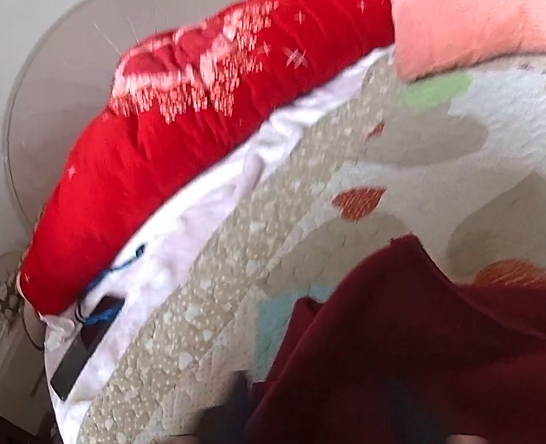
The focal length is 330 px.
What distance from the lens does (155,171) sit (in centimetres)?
42.8

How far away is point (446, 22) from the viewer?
301 mm

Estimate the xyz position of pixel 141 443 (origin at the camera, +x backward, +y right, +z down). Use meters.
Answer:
(-0.203, -0.111, 0.163)

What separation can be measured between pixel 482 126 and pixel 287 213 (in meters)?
0.197

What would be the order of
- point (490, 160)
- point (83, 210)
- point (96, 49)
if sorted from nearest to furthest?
point (490, 160)
point (83, 210)
point (96, 49)

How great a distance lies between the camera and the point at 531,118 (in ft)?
0.731

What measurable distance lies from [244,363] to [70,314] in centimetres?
39.4

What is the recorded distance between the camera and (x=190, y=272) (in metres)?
0.314

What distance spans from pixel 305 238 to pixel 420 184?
0.335ft

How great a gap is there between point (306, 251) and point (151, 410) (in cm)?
17.8

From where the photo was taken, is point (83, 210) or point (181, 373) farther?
point (83, 210)

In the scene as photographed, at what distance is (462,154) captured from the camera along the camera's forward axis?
24.0cm

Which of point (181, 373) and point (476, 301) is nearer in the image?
point (476, 301)

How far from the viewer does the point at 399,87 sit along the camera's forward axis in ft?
1.207

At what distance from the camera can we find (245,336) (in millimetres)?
228

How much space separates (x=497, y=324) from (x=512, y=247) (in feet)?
0.231

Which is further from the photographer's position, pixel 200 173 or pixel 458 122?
pixel 200 173

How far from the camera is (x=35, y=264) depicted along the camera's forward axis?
1.407 ft

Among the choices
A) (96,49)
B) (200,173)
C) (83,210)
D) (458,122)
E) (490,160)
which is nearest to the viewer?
(490,160)

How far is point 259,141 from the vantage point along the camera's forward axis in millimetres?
444

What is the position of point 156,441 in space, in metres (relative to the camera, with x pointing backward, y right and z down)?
(-0.199, -0.094, 0.156)

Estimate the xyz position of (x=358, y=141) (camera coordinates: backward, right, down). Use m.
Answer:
(-0.330, 0.085, -0.085)

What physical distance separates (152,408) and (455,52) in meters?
0.472
